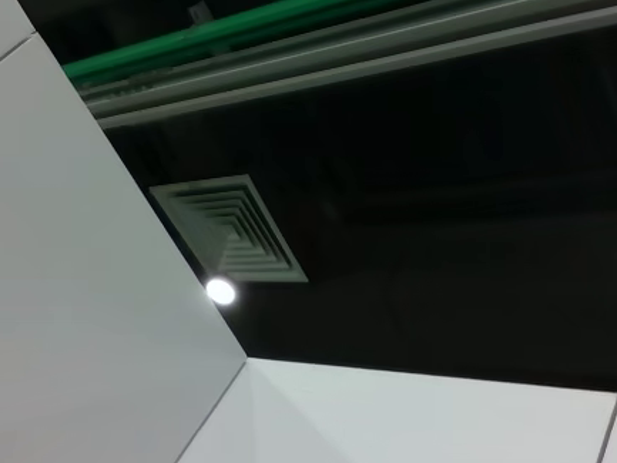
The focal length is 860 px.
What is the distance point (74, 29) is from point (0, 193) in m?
2.383

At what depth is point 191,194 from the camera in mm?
3280

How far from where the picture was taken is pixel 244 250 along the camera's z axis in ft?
11.114

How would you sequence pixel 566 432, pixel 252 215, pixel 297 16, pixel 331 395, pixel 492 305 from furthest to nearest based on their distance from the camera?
pixel 252 215 > pixel 492 305 > pixel 297 16 > pixel 331 395 > pixel 566 432

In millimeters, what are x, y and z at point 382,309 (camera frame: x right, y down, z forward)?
(256, 272, 2995)

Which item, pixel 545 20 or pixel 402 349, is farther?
pixel 402 349

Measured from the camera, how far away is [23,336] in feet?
2.441

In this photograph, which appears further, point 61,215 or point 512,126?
point 512,126

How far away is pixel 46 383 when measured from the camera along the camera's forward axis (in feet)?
2.504

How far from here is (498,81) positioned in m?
2.416

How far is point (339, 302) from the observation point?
10.389 feet

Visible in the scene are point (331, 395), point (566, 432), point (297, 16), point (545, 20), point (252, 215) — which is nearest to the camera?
point (566, 432)

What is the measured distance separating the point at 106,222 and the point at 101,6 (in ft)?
7.135

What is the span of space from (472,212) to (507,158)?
25.3 centimetres

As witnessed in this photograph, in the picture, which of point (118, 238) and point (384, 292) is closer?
point (118, 238)

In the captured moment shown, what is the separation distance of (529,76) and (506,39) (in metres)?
0.435

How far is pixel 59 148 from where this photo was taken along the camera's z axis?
0.770 m

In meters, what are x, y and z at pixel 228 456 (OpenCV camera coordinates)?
(-0.080, 0.226, 0.866)

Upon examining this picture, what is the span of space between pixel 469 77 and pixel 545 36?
21.21 inches

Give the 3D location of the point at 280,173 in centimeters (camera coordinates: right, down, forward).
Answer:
(-10.0, -20.5, 301.3)

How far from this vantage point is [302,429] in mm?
850

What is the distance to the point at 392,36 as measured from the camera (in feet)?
6.841

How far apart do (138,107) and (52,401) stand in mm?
2151
